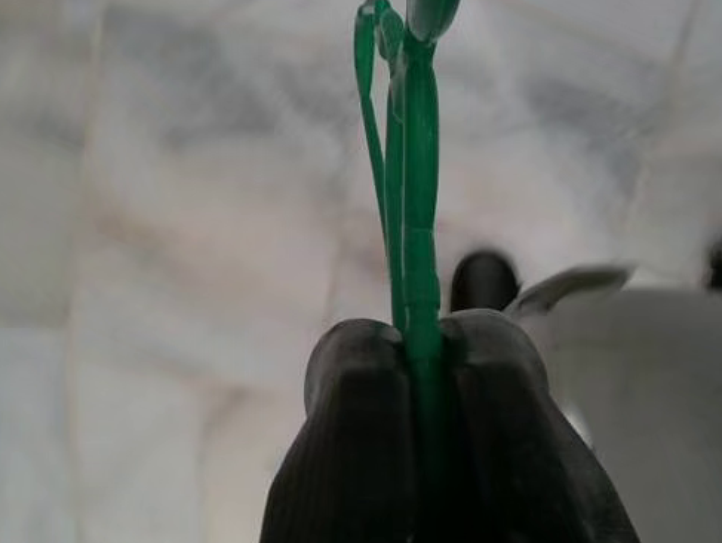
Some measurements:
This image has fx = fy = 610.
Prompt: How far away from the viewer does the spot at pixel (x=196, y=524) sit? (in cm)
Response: 65.1 cm

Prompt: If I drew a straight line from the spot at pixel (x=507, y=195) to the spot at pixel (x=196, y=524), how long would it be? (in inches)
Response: 19.1 in

